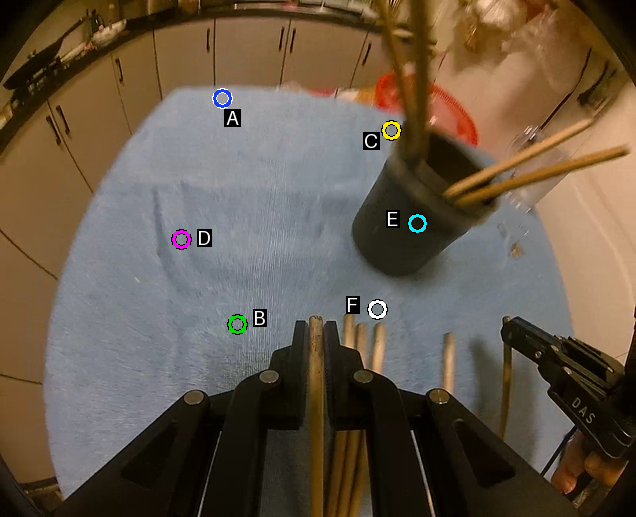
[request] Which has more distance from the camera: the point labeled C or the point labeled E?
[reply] the point labeled C
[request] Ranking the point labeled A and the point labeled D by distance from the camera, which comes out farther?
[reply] the point labeled A
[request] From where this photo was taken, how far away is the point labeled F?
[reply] about 18.6 cm
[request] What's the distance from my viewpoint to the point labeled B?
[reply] about 15.9 cm
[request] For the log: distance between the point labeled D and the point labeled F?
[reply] about 16.7 cm
